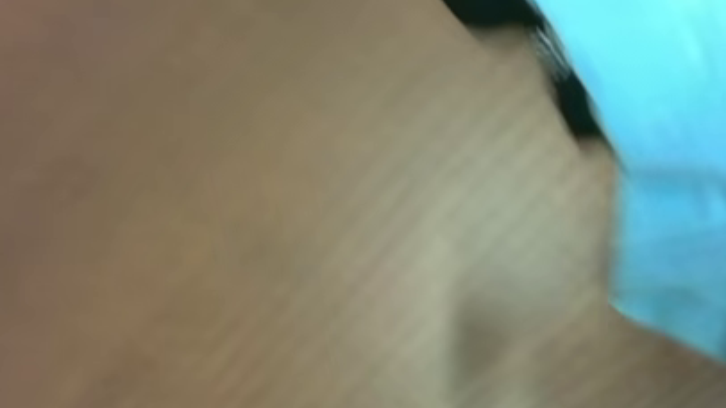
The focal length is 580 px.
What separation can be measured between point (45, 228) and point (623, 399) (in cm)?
29.7

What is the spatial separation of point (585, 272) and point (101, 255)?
23.8cm

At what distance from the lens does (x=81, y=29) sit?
0.329m

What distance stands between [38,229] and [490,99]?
0.809ft

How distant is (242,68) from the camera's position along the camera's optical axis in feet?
0.951

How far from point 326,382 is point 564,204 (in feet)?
0.423

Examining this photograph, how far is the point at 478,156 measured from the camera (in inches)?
9.53

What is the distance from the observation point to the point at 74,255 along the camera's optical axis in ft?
1.039

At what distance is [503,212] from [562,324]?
0.052 m

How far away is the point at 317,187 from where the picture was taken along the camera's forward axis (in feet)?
0.881

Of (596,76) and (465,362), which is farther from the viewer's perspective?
(465,362)

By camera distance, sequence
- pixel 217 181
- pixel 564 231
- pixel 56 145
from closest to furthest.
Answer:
1. pixel 564 231
2. pixel 217 181
3. pixel 56 145

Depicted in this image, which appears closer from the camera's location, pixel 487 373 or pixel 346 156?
pixel 487 373

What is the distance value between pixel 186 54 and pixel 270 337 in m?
0.145

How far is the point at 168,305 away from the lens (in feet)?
0.958

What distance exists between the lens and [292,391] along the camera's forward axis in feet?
0.862

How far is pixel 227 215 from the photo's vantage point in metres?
0.285

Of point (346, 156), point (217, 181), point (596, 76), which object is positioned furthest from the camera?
point (217, 181)

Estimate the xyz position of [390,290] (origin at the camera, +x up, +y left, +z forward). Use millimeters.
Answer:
(-38, -13, 250)

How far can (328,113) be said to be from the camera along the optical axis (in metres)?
0.270

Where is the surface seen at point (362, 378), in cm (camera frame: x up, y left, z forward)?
(-7.6, 0.0, 25.1)

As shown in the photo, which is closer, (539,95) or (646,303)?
(646,303)

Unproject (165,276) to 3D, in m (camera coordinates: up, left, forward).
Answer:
(-0.036, 0.095, 0.294)
